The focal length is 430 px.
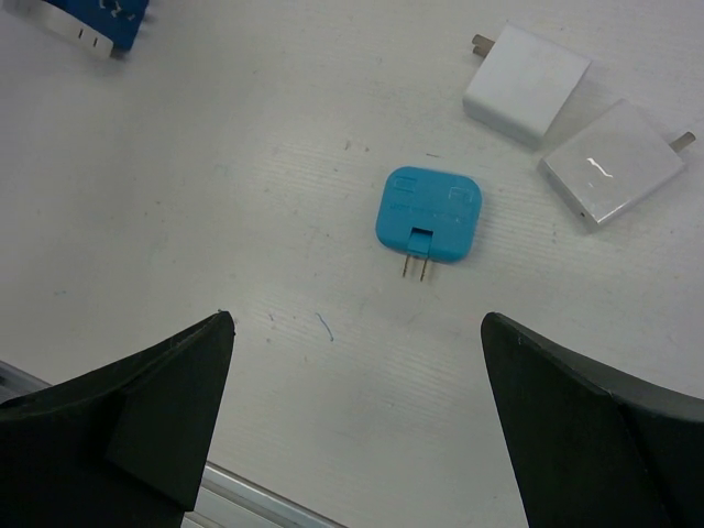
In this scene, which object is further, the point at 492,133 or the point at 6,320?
the point at 6,320

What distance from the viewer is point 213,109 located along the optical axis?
0.35m

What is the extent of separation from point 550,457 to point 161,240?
34.5cm

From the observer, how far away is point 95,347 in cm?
37.8

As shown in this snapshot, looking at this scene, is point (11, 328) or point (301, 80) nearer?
point (301, 80)

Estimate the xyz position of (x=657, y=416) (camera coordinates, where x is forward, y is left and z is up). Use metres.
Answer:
(0.061, -0.042, -0.021)

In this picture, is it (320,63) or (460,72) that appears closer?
(460,72)

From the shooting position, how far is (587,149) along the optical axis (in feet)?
0.82

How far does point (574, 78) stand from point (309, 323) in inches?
9.23

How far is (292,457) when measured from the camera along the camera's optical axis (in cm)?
32.5

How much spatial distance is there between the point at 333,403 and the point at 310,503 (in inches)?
3.08

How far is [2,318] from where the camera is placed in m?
0.41

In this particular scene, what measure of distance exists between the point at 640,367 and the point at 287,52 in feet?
1.09

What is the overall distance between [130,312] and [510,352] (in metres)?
0.34

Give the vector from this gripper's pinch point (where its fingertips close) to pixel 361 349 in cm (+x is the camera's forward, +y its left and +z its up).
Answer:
(16.3, -0.2, -3.8)

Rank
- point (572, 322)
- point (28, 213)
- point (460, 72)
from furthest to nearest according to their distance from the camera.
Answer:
point (28, 213)
point (460, 72)
point (572, 322)

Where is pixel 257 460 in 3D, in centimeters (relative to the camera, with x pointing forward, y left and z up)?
(33.3, 8.0, -14.6)

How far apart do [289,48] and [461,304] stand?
23.4 centimetres

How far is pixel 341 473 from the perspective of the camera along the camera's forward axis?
1.030ft

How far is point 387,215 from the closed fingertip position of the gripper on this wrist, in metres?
0.16

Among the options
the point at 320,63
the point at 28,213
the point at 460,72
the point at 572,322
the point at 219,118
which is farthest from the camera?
the point at 28,213

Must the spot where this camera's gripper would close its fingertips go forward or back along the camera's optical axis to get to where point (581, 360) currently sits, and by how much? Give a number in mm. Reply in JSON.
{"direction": "back", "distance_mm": 51}

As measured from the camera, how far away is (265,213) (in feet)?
1.10

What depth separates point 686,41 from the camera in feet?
0.86

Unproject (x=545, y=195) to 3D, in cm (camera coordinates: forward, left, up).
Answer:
(28.1, -12.0, 4.9)

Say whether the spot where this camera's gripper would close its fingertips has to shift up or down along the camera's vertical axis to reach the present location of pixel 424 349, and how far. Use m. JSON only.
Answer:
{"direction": "down", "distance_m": 0.036}

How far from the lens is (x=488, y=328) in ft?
0.47
